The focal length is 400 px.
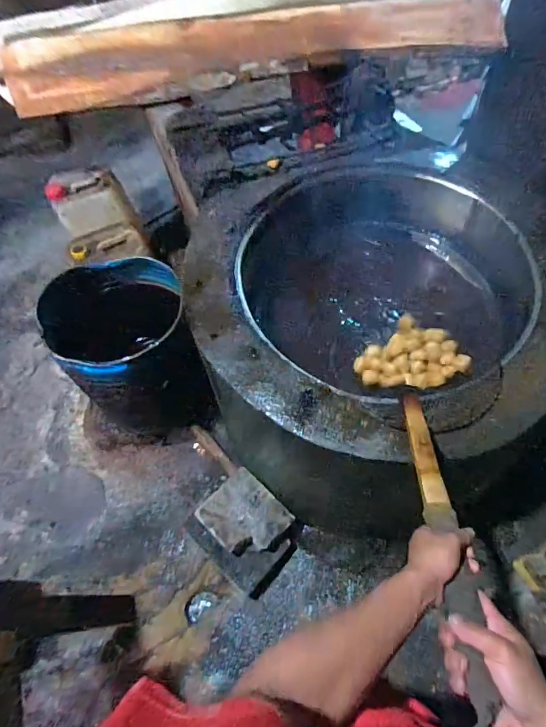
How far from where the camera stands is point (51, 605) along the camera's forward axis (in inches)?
52.20

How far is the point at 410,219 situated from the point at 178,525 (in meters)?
1.30

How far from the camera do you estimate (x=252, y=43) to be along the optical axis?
4.059 feet

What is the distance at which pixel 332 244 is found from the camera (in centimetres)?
137.5

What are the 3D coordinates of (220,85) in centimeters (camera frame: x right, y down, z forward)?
(-14.4, -82.7, 123.5)

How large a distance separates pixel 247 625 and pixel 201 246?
1.09 m

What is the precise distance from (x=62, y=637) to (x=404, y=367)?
127.9 cm

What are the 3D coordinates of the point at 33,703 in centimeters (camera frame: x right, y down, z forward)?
(-63.9, 93.2, 119.4)

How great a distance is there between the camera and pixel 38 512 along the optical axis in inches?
59.35

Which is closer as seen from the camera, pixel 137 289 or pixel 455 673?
pixel 455 673

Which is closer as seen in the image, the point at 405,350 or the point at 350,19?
the point at 405,350

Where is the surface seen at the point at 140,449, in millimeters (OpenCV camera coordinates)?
(-456, 308, 1511)

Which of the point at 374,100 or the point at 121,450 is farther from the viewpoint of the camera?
the point at 121,450

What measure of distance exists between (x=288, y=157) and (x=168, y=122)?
0.36 m

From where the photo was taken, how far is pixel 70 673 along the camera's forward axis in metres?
1.24

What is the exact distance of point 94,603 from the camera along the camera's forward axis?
4.376 ft

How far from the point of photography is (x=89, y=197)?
1739 mm

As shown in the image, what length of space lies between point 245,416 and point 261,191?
2.302 ft

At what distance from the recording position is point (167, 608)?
1270mm

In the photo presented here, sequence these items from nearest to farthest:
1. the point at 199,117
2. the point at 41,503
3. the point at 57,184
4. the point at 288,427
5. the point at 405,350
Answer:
the point at 288,427
the point at 405,350
the point at 199,117
the point at 41,503
the point at 57,184

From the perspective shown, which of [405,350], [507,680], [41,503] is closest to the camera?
[507,680]

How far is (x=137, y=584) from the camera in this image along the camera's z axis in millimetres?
1335

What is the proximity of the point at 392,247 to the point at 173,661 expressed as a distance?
1.49 metres
